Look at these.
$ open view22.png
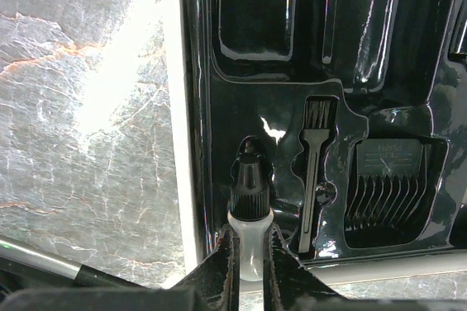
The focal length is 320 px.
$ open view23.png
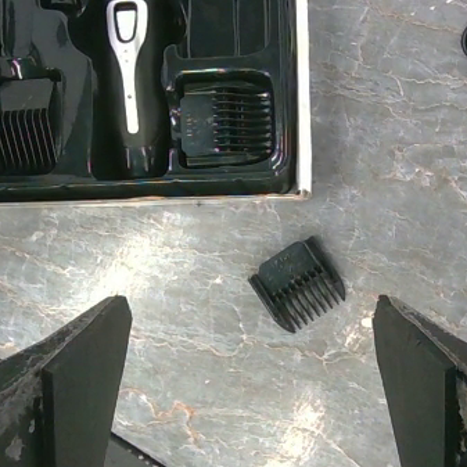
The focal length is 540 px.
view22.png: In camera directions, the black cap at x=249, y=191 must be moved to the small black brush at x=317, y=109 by 3 cm right, 4 cm up and 2 cm forward.
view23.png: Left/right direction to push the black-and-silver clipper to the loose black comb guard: right.
